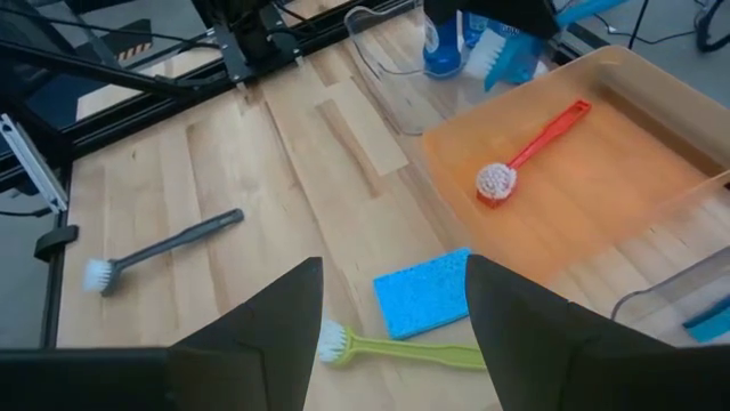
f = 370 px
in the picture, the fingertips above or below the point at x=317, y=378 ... Above.
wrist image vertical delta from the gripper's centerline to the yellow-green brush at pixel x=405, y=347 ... Down by 17.7 cm.
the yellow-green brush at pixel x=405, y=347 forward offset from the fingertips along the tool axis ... 17.0 cm.
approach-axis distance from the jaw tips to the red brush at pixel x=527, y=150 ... 31.6 cm.
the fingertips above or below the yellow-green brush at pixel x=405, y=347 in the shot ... Above.
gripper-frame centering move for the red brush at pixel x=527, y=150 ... Right by 17.5 cm, then down by 2.9 cm.
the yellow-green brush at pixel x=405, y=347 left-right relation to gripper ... Right.
